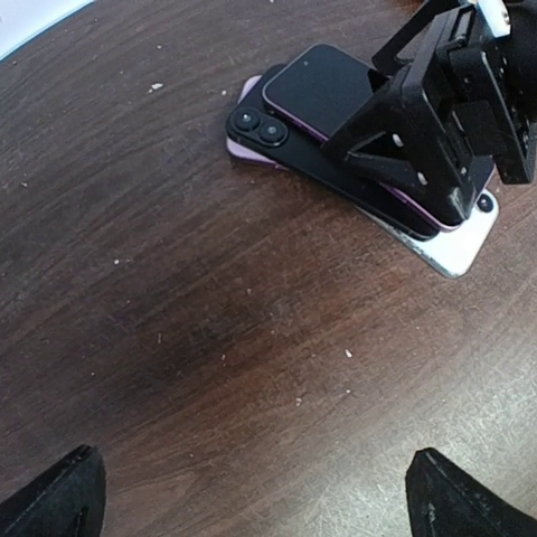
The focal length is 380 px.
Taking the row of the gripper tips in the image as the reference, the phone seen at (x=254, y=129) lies above it.
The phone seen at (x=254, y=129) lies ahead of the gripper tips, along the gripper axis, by 0.173 m.
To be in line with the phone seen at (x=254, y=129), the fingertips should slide 0.002 m left.
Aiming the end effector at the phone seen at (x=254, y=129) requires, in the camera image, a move up.
